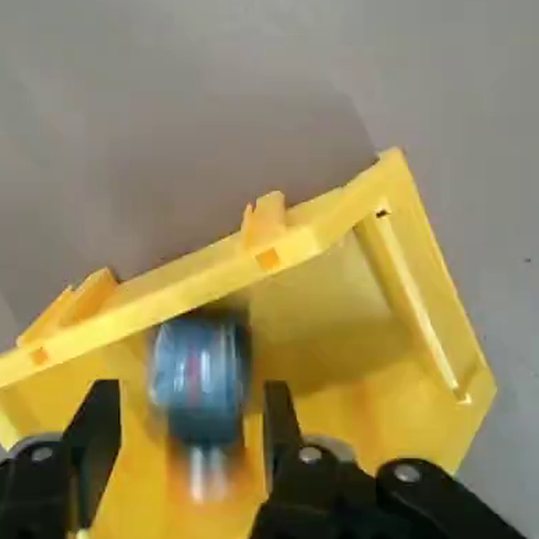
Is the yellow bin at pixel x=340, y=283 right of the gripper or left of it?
right

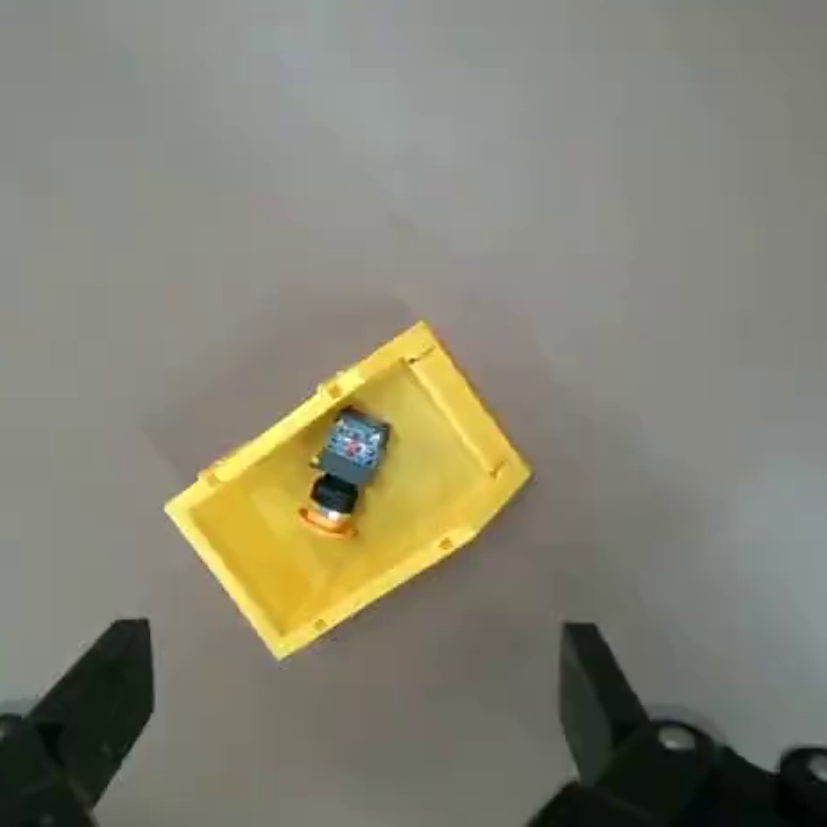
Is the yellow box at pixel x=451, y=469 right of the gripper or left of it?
right

